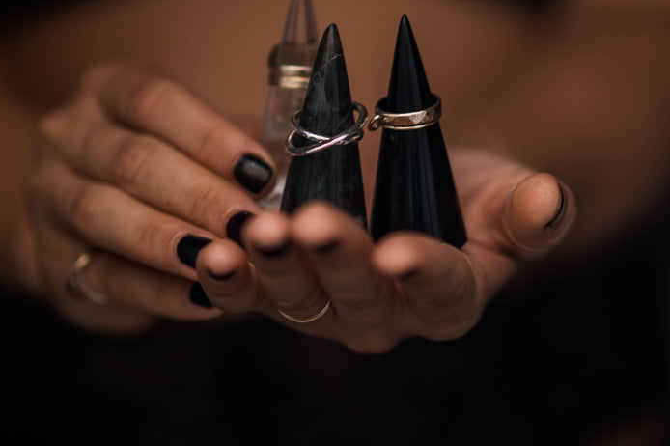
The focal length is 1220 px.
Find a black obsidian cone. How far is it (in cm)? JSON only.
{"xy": [413, 160], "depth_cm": 34.5}
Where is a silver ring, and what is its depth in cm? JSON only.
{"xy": [322, 139], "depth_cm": 33.4}
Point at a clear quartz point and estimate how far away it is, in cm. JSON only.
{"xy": [288, 84], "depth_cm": 37.4}
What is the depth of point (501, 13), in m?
0.534
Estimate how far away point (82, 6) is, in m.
0.542
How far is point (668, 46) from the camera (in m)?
0.505
